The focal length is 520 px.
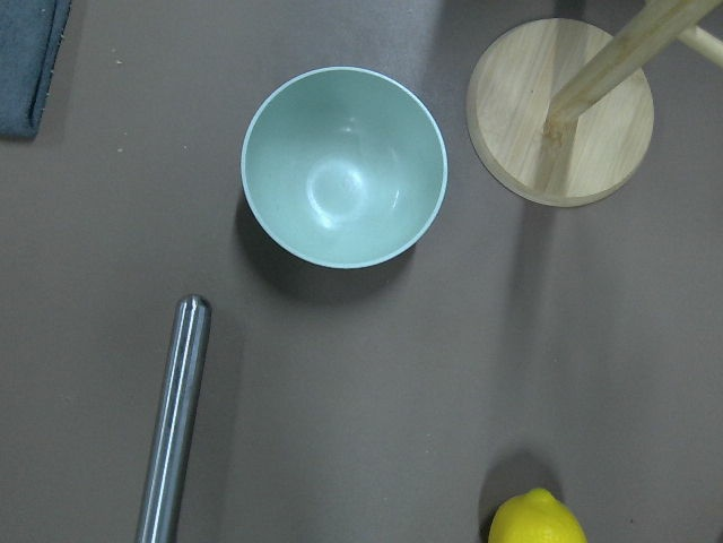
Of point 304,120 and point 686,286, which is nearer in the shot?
point 304,120

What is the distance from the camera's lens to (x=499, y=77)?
401mm

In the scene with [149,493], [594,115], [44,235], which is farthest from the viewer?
[594,115]

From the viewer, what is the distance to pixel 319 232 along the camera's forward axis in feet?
1.224

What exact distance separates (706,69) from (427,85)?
0.235 meters

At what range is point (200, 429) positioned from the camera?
366 millimetres

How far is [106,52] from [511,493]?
1.449 ft

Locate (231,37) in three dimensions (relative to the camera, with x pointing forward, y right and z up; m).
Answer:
(0.399, -0.101, 0.177)

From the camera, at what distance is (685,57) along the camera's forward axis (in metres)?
0.428

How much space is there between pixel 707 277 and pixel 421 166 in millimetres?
247

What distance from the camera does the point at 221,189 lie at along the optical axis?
0.386m

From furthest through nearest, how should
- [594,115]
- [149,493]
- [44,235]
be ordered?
[594,115], [44,235], [149,493]

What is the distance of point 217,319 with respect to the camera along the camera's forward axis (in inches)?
14.78

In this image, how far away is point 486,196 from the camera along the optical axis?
0.401 meters

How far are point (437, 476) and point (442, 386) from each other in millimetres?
64

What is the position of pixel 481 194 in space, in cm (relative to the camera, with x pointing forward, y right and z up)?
(40.1, 9.1, 5.8)

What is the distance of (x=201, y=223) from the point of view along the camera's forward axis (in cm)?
38.2

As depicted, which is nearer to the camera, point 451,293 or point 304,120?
point 304,120

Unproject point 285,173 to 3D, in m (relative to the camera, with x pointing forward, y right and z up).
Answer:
(0.371, -0.055, 0.068)

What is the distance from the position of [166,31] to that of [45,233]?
17.5cm

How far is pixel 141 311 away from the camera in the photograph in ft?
1.220

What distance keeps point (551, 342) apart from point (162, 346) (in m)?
0.285
